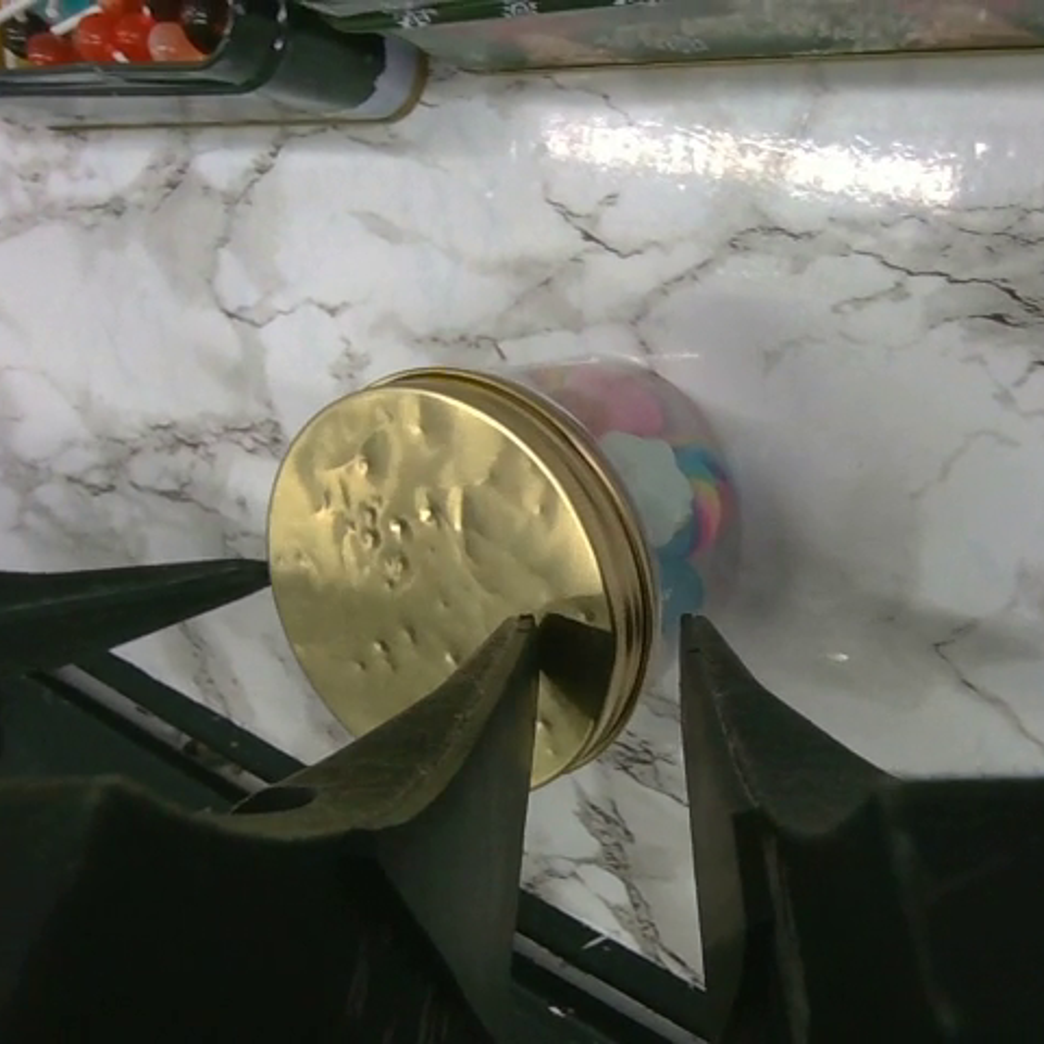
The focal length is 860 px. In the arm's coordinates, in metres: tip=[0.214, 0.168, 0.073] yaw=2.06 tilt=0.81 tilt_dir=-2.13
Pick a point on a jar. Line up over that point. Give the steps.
Jar: at (451, 501)
Where the gripper would land: (608, 639)
Offset right in the picture ≈ -0.028 m
Offset up in the picture ≈ 0.023 m
Picture right, in the arm's axes = (cos(yaw), sin(yaw)) = (cos(2.06), sin(2.06)) = (-0.470, 0.883)
Picture up, in the arm's axes = (-sin(yaw), cos(yaw)) = (-0.883, -0.470)
Move = offset right · picture right + offset up · picture up = -0.028 · (-0.470, 0.883) + 0.023 · (-0.883, -0.470) = (-0.007, -0.036) m
Goal = tip + move = (0.214, 0.168) + (-0.007, -0.036) = (0.207, 0.132) m
Distance to move = √((-0.007)² + (-0.036)²) = 0.037 m
Lined up before moving (within 0.02 m)? 0.037 ≥ 0.02, so no
